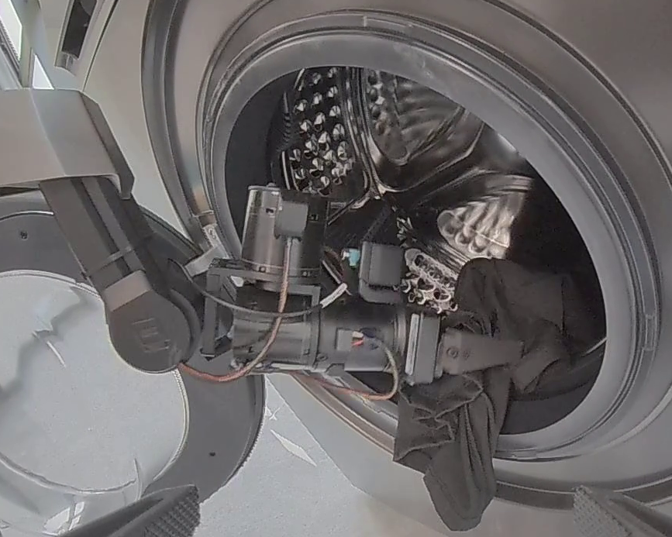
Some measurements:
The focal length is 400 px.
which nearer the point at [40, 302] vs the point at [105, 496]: the point at [40, 302]
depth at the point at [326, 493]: 68.6cm
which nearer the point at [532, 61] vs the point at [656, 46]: the point at [656, 46]
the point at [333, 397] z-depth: 43.5cm
